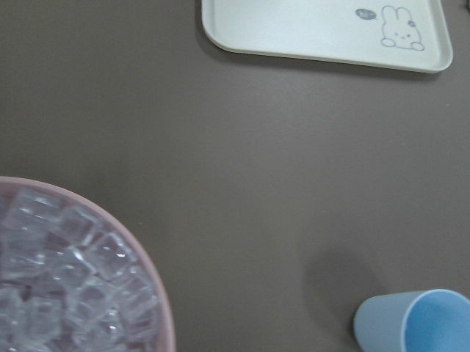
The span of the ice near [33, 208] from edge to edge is 3 cm.
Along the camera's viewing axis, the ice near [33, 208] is 22 cm out.
